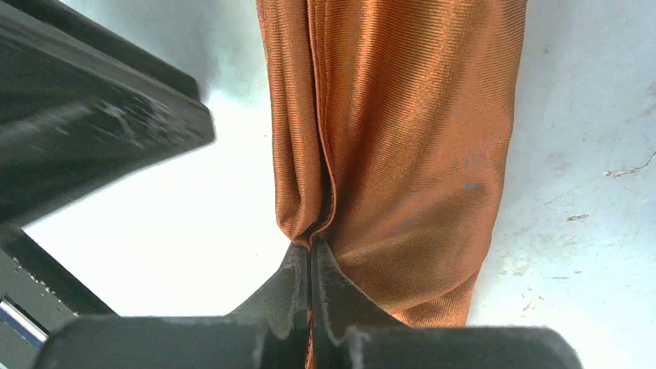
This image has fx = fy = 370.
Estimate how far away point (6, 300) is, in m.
0.245
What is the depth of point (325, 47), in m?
0.115
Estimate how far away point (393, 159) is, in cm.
12.2
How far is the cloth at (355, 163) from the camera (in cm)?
12.3
